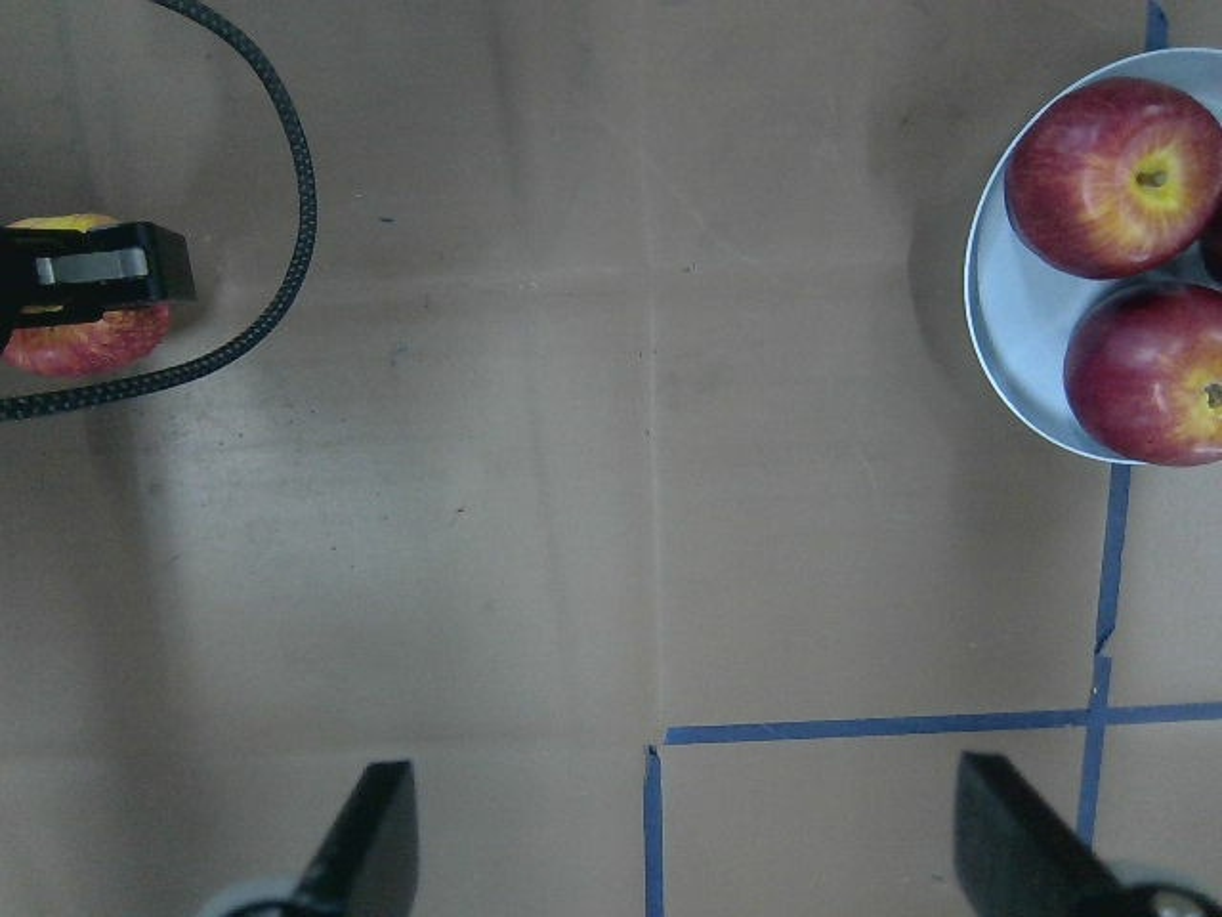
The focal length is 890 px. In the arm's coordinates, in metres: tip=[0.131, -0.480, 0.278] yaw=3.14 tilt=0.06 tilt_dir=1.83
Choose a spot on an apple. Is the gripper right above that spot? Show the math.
Apple: at (1114, 176)
Spot straight below the gripper: (635, 489)
Gap right in the picture: about 0.182 m
Gap up in the picture: about 0.130 m
Picture right, in the arm's axes = (cos(yaw), sin(yaw)) = (cos(3.14), sin(3.14)) = (-1.000, 0.002)
Picture up, in the arm's axes = (-sin(yaw), cos(yaw)) = (-0.002, -1.000)
Move = gap right * picture right + gap up * picture up = 0.182 * (-1.000, 0.002) + 0.130 * (-0.002, -1.000) = (-0.182, -0.130) m
Goal = tip + move = (0.131, -0.480) + (-0.182, -0.130) = (-0.051, -0.610) m
Length of the move = sqrt((-0.182)^2 + (-0.130)^2) = 0.224 m
Lined up (within 0.02 m)? 0.224 >= 0.02, so no
